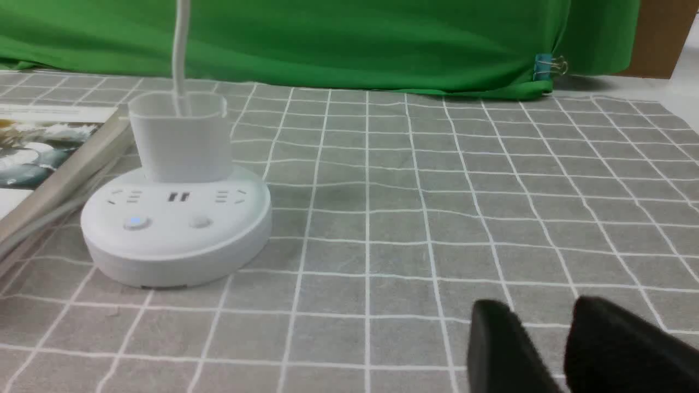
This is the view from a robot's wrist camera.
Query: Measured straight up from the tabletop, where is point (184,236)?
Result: Approx. 3.0 centimeters.
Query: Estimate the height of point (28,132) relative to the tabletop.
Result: Approx. 3.9 centimeters.
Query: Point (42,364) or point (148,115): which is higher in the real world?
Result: Point (148,115).
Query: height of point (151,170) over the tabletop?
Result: Approx. 4.0 centimeters.
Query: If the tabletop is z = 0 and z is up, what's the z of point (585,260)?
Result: Approx. 0.0 centimeters.
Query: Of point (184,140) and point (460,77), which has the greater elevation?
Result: Point (184,140).
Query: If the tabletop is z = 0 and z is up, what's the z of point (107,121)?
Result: Approx. 4.0 centimeters.
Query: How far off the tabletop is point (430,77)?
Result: Approx. 2.0 centimeters.
